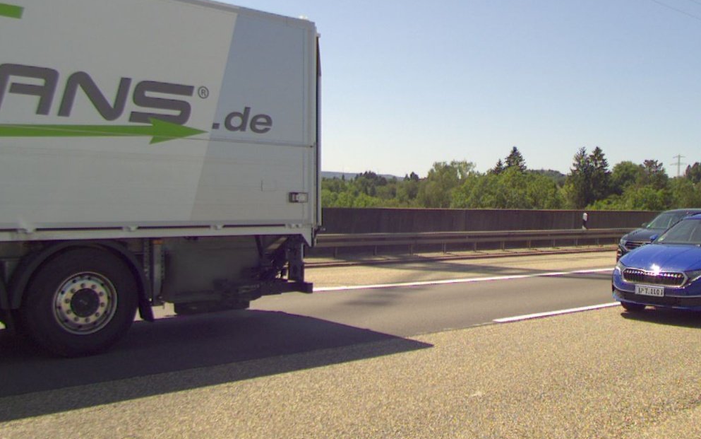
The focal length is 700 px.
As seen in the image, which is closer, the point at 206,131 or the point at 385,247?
the point at 206,131

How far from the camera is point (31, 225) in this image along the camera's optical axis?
678 cm

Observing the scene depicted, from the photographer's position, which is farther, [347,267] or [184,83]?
[347,267]

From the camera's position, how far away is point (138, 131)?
735cm

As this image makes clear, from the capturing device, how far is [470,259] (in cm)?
2001

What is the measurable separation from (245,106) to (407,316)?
3.50m

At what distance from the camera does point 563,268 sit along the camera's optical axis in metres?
17.1

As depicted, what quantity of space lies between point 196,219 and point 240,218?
0.52 meters

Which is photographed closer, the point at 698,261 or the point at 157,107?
the point at 157,107

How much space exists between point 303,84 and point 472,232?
1346cm

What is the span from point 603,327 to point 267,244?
433cm

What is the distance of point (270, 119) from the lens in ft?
27.1

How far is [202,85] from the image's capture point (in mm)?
7756

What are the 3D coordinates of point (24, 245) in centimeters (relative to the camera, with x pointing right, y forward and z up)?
(-322, 726, -24)

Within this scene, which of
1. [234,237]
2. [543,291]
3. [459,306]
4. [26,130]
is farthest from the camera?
[543,291]

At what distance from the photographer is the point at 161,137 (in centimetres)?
751

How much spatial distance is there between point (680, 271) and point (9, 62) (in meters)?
8.04

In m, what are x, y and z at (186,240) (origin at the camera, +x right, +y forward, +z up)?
(-2.17, 9.53, -0.27)

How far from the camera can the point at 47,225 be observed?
22.5 ft

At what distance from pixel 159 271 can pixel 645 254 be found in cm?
642

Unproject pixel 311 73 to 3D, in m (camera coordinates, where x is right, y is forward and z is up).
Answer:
(-0.46, 8.57, 1.70)

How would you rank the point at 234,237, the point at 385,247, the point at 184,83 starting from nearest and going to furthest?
the point at 184,83 → the point at 234,237 → the point at 385,247

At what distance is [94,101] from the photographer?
23.3 feet
